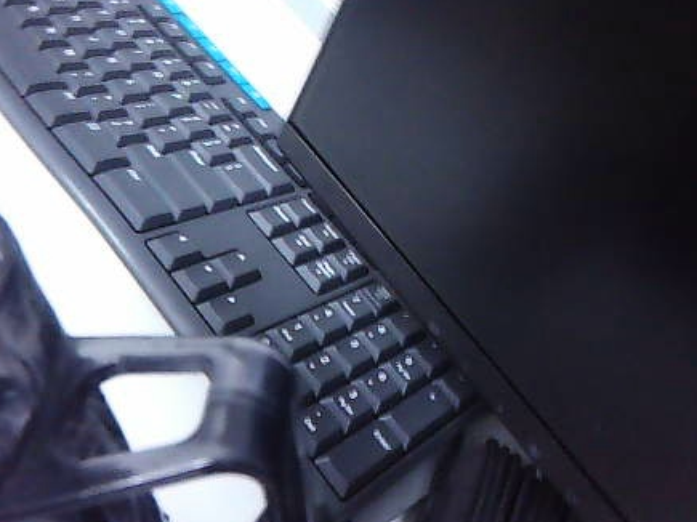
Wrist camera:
Depth-wise, how much farther is the spot at (31,60) than the spot at (580,327)? Reply in plain English.
The spot at (31,60) sits deeper in the scene than the spot at (580,327), by 0.144 metres.
In this image, is the spot at (523,463) over 0.13 metres away from the camera? (Y/N)
Y
Estimate depth: the spot at (497,314). Reply in plain English.
In this image, the depth of the spot at (497,314) is roughly 0.246 metres.
Estimate the distance between the camera and the spot at (516,365). Reply in plain English.
The estimated depth of the spot at (516,365) from the camera is 0.245 metres.
